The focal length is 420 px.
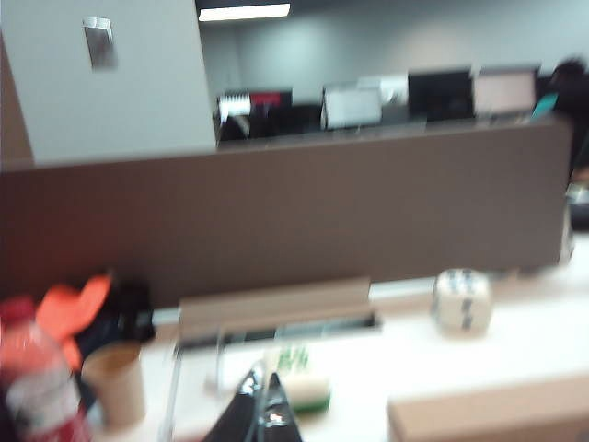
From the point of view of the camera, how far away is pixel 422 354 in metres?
0.654

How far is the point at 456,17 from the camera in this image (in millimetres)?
4451

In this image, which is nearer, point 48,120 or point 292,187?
point 292,187

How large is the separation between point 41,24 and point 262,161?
1.583 m

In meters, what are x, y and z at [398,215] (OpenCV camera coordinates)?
(0.187, -0.012, 0.814)

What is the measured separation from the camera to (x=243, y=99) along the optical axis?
4533 mm

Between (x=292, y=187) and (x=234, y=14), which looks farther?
(x=234, y=14)

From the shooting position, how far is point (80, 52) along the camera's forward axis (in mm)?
1823

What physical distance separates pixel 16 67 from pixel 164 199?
147.9 cm

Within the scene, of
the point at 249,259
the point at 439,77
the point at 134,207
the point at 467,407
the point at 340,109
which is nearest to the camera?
the point at 467,407

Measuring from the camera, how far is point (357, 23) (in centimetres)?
483.3

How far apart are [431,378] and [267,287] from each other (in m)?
0.361

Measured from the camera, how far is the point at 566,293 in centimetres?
80.7

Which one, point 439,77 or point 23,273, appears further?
point 439,77

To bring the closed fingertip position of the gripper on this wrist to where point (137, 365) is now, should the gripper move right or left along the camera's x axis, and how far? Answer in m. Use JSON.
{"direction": "left", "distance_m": 0.207}

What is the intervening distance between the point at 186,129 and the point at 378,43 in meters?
3.458

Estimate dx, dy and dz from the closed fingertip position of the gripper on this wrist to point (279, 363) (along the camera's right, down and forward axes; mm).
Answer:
(-22, 152, 467)

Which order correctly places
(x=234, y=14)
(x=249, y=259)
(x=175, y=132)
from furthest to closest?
1. (x=234, y=14)
2. (x=175, y=132)
3. (x=249, y=259)

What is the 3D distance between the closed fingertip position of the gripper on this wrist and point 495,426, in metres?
0.418

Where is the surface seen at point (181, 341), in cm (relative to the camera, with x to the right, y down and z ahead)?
(-21.6, 21.3, 75.1)

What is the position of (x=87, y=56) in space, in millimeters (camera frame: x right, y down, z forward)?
(-939, -725, 1840)

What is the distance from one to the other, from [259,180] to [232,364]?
321mm

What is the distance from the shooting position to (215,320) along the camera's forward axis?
80.1 cm

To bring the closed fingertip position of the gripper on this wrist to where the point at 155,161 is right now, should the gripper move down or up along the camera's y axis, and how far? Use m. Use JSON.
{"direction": "up", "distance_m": 0.144}

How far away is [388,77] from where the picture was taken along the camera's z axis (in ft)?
14.548

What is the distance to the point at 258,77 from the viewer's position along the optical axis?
550.1cm

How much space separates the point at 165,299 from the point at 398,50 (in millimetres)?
4638
